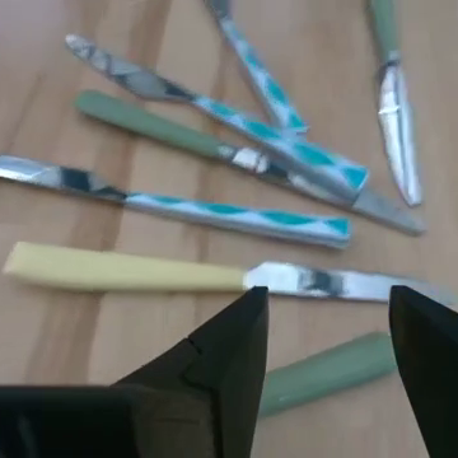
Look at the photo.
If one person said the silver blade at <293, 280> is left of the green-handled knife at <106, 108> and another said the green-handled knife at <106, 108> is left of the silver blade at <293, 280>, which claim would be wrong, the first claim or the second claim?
the first claim

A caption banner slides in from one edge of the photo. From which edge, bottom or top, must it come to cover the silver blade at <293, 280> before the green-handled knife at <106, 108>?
bottom

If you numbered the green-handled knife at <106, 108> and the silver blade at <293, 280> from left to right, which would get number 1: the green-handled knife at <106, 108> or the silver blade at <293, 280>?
the green-handled knife

